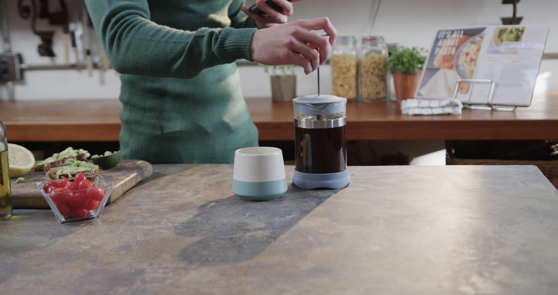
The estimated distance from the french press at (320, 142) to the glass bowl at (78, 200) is 0.45 m.
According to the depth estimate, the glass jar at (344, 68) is 2.50 m from the camera.
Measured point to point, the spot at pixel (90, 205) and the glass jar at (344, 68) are 1.21 m apart.
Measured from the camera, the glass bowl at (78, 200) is 1.46 m away.
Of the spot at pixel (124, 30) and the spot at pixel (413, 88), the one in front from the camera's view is the spot at pixel (124, 30).
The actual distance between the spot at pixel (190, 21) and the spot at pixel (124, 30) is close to 0.23 m.
